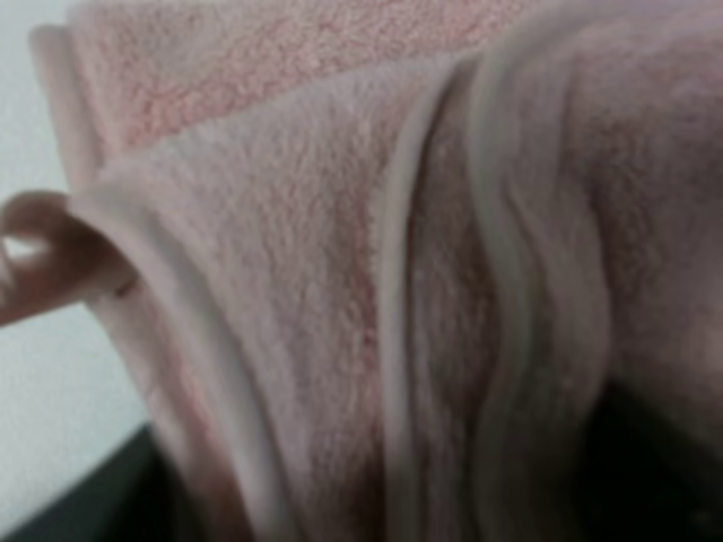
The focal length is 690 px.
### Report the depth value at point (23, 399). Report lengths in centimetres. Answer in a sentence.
From the lens, point (23, 399) is about 13.4 centimetres away.

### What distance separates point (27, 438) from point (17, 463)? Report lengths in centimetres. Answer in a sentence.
Point (27, 438) and point (17, 463) are 0.5 centimetres apart.

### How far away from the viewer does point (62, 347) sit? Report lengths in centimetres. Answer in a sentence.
Seen from the camera, point (62, 347) lies at a depth of 13.5 centimetres.

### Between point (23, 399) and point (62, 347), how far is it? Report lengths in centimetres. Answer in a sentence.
A straight line from point (62, 347) to point (23, 399) would be 1.2 centimetres long.

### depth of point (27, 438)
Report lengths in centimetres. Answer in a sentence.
The z-distance from the camera to point (27, 438) is 13.4 centimetres.

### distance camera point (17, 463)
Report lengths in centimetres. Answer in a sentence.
The distance between the lens and point (17, 463) is 13.4 centimetres.

